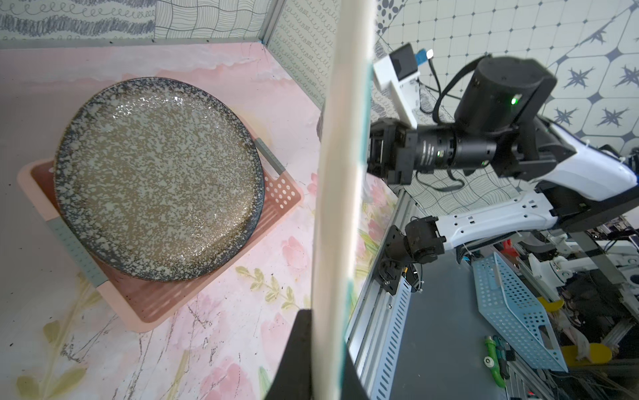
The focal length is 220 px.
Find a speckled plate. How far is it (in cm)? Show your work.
Position in the image: (160, 175)
Edge pixels: (103, 260), (216, 99)
Size in pixels = √((216 − 103)² + (260 − 99)²) = 197 px
True size ≈ 26.4 cm
Depth = focal length × true size ÷ size in pixels = 220 × 26.4 ÷ 197 = 29.5 cm
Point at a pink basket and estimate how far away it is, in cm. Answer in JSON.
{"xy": [145, 302], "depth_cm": 29.3}
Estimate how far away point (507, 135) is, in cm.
26.7
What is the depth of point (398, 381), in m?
0.43
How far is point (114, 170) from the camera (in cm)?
27.9
